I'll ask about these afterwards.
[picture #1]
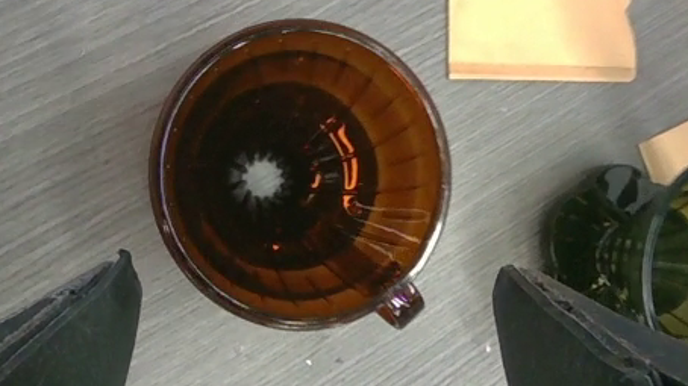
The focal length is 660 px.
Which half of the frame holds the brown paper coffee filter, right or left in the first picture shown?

right

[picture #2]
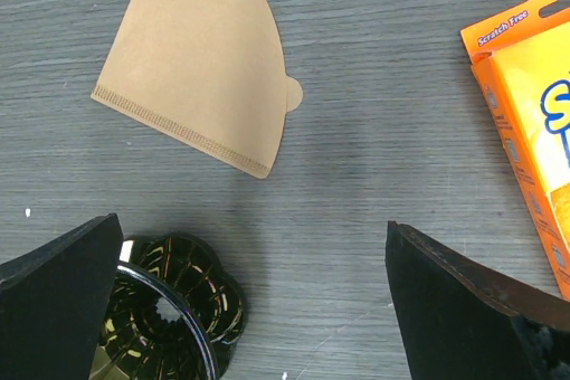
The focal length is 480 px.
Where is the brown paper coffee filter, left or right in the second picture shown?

left

